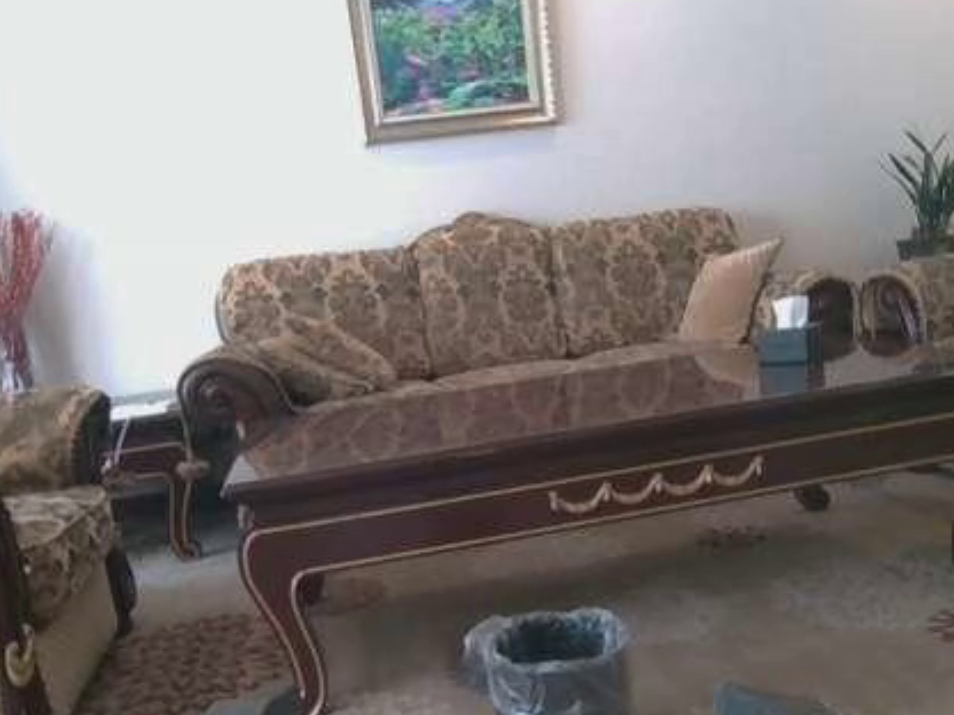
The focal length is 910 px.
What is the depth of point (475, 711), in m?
1.761
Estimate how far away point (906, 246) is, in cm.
379.6
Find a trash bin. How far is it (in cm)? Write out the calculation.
Position in the image: (556, 679)
Edge pixels: (491, 702), (628, 690)
Apparent span = √((628 - 491)² + (702 - 690)²) = 138 px
Real span ≈ 20.8 cm
Distance = focal length × real span / apparent span = 910 × 20.8 / 138 = 137.2 cm
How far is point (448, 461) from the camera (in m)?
1.717
